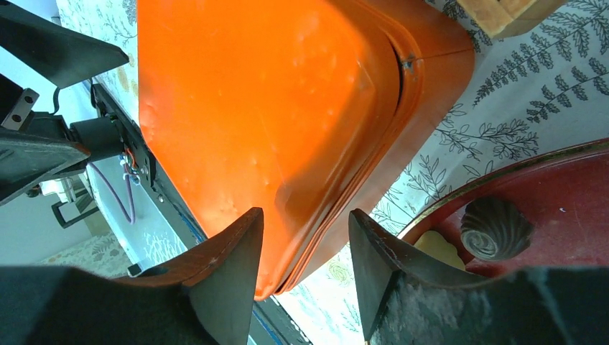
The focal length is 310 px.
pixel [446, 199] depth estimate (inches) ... 6
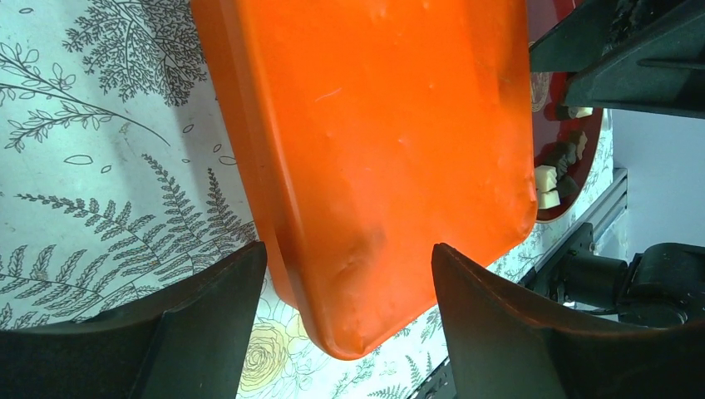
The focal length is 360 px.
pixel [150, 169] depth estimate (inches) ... 6
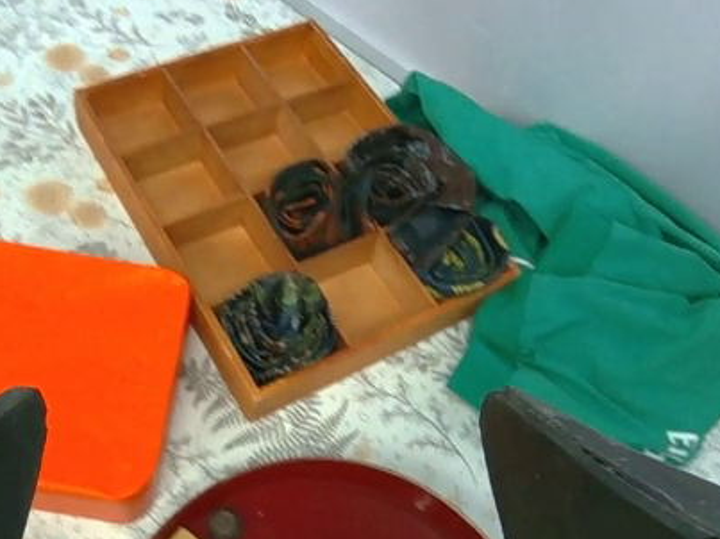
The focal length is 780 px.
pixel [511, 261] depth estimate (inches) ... 26
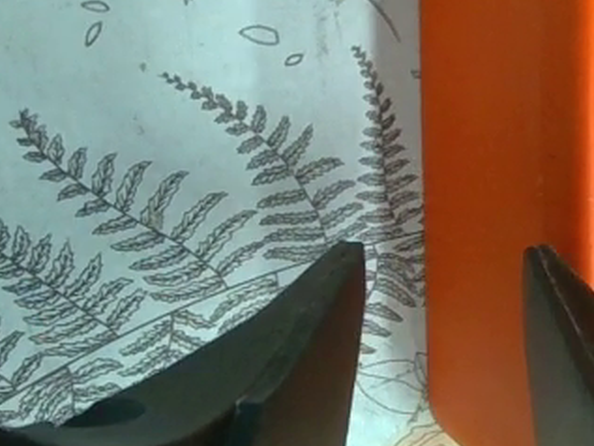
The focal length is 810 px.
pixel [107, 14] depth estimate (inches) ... 7
